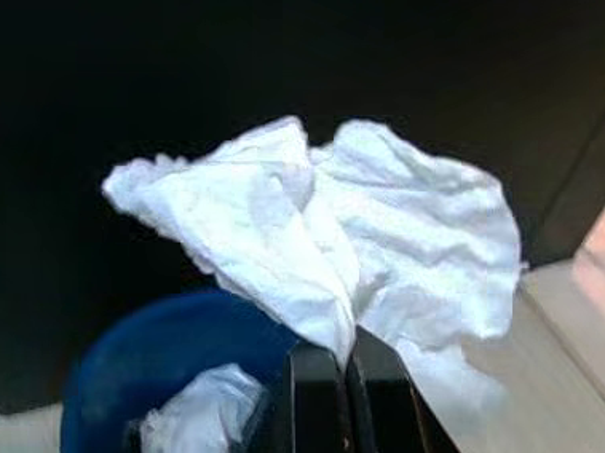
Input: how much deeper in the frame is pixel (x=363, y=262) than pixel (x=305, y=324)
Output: 21 millimetres
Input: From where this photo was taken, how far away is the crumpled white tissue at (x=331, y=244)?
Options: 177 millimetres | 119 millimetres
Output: 119 millimetres
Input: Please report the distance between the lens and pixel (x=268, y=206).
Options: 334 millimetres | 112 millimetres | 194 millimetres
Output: 112 millimetres
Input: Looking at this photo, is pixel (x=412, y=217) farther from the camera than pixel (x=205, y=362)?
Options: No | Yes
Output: No
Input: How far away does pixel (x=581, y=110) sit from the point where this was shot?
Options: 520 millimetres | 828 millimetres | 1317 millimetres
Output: 828 millimetres
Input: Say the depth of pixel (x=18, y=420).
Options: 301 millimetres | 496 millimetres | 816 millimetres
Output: 816 millimetres
